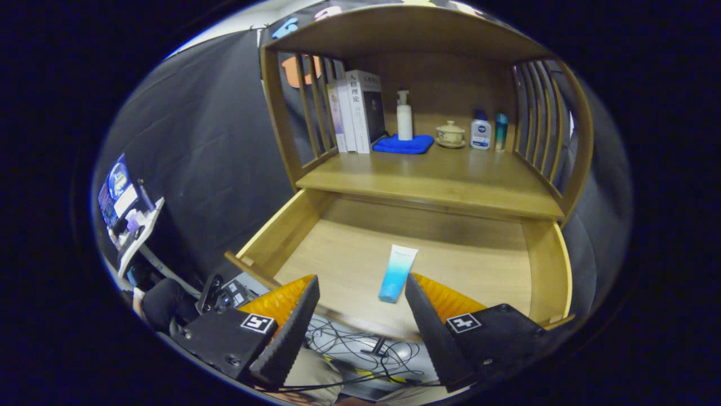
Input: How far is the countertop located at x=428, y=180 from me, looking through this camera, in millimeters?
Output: Approximately 315 millimeters.
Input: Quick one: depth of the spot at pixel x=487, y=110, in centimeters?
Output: Estimated at 37.1 centimeters.
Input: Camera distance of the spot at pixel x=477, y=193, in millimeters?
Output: It's about 265 millimeters away.
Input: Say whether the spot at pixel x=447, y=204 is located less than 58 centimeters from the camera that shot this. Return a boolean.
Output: True
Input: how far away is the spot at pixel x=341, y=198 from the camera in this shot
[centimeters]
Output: Roughly 49.2 centimeters from the viewpoint.
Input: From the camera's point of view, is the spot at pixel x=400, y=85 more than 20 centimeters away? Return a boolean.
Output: True
